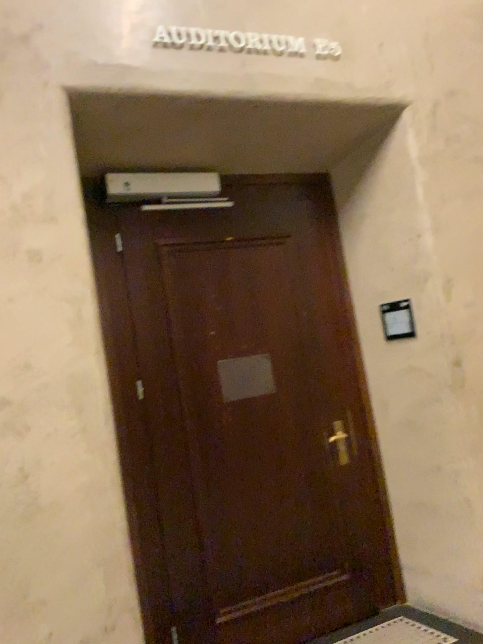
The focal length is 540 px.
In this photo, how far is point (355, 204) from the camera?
3.11 metres

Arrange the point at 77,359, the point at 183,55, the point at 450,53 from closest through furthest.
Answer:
the point at 77,359 → the point at 183,55 → the point at 450,53

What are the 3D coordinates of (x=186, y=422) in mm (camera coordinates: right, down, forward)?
(-286, 520, 2742)

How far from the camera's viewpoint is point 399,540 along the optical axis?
3.06m

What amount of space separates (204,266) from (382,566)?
1.98 m

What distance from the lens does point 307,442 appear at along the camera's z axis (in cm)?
298

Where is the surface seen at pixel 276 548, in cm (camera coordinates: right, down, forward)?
(18, 120, 285)

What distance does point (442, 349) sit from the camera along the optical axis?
108 inches

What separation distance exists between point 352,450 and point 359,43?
2.17 meters

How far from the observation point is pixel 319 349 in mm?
3074

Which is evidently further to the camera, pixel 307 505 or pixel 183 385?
pixel 307 505

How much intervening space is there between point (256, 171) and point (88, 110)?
1067 millimetres

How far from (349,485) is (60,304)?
1.93 m

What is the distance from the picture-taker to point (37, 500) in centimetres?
192

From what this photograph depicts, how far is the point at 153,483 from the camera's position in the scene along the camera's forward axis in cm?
267

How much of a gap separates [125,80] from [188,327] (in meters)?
1.20

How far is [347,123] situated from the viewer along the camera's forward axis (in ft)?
9.12

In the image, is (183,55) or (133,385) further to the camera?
(133,385)

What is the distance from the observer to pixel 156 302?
2.76m

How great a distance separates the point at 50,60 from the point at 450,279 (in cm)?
208

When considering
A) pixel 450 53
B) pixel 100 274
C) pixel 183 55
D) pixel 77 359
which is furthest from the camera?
pixel 450 53

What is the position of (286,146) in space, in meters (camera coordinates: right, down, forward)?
(0.23, -0.92, 2.86)

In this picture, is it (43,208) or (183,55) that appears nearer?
(43,208)
